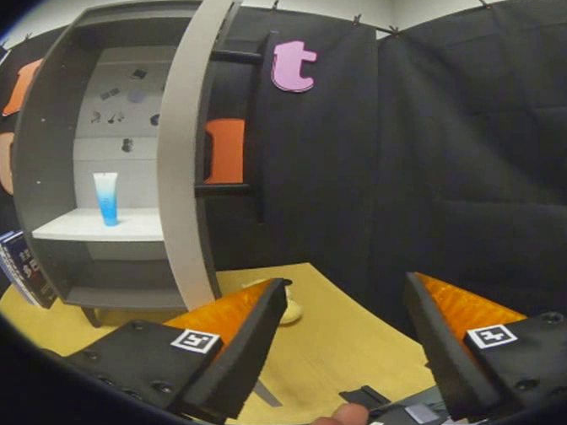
Range to the surface at [358, 61]? A rough figure will do.
985 mm
what's the real distance the surface at [548, 207] to the surface at [323, 172]
A rough figure will do.
813 mm
Compute the depth of the surface at [488, 80] in camera coordinates. A rough figure will do.
646 mm
